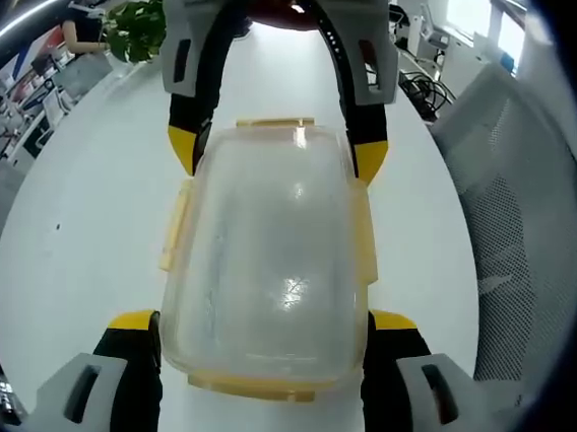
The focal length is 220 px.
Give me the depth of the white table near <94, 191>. 235 millimeters
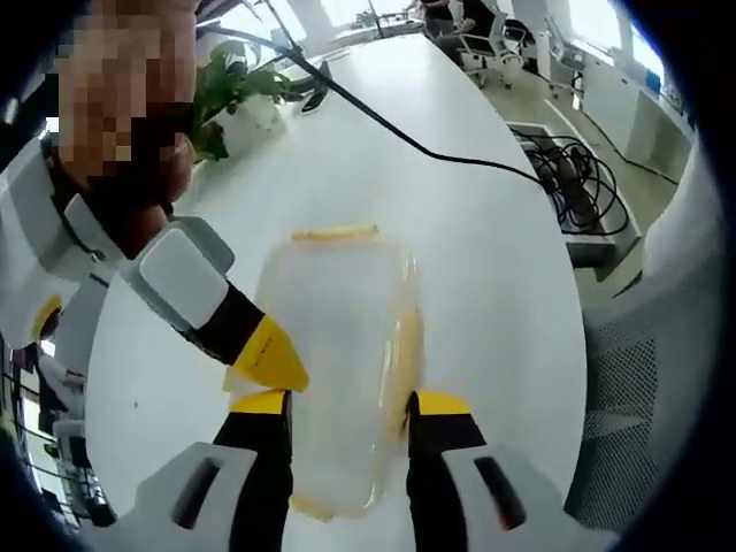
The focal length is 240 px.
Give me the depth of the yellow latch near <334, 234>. 268 millimeters
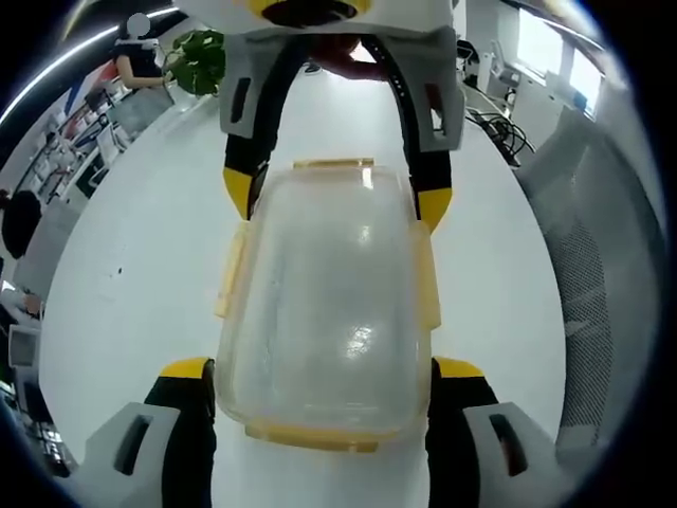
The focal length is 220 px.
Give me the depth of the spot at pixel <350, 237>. 160 millimeters
